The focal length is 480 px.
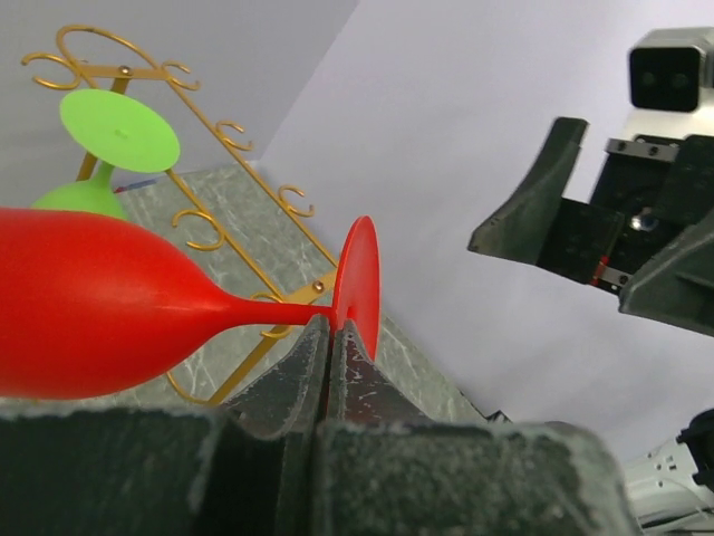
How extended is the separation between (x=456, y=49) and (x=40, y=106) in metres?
0.589

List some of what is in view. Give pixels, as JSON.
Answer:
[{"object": "red glass", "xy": [52, 303]}]

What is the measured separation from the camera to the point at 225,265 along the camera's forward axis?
778 mm

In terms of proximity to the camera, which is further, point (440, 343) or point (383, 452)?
point (440, 343)

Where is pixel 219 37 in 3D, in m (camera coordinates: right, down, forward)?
(-0.187, -0.312, 0.650)

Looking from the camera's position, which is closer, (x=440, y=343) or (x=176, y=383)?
(x=176, y=383)

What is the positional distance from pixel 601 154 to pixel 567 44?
0.170 m

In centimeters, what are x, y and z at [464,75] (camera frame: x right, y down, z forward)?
(17.4, -31.1, 77.7)

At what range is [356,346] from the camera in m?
0.114

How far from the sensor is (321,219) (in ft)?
3.244

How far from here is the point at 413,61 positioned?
0.806 meters

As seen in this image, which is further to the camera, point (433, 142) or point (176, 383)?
point (433, 142)

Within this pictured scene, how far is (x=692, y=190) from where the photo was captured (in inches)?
10.49

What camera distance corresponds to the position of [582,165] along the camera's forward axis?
2.437 feet

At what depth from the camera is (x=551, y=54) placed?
0.713 meters

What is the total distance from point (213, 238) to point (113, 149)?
502mm

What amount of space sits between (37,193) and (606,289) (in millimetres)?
665

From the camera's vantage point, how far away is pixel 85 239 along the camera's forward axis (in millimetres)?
177
